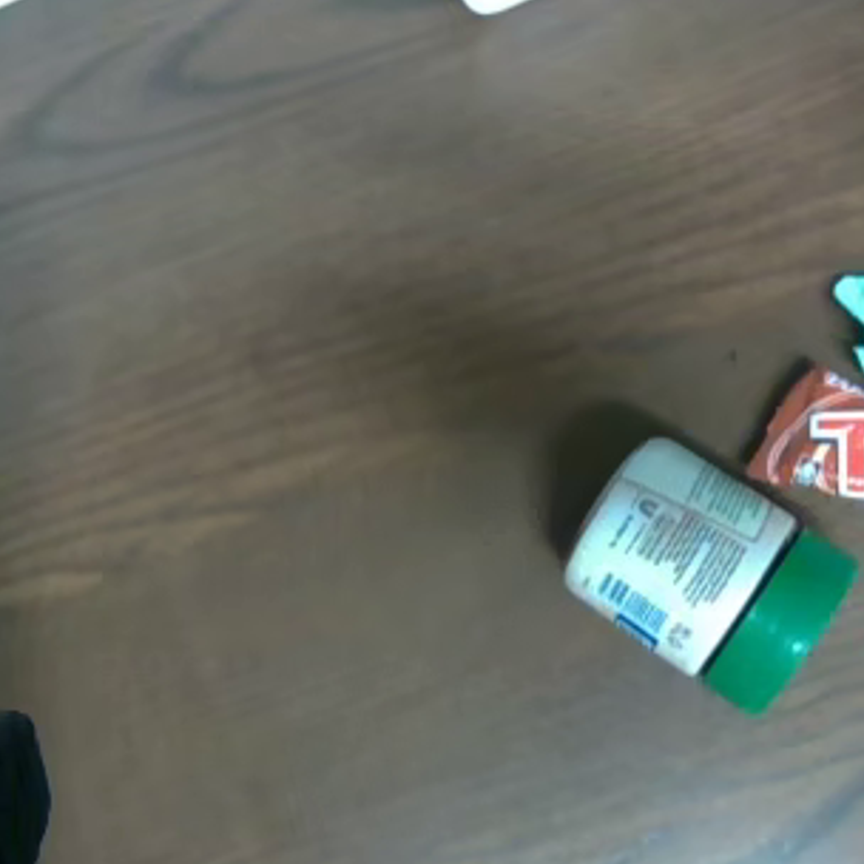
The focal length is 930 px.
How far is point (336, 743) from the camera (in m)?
0.366
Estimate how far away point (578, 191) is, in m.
0.420
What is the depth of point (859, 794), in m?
0.329
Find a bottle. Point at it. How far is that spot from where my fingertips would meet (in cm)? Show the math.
Where the fingertips would meet: pixel (463, 768), depth ≈ 9.5 cm
Bottle: pixel (703, 569), depth ≈ 29.7 cm
Ahead = object depth − fingertip depth = 29.7 − 9.5 = 20.2 cm
Right of the fingertips ≈ 7.5 cm
Down from the fingertips ≈ 0.8 cm
Total distance = √(ahead² + right² + down²) = √(20.2² + 7.5² + 0.8²) = 21.6 cm
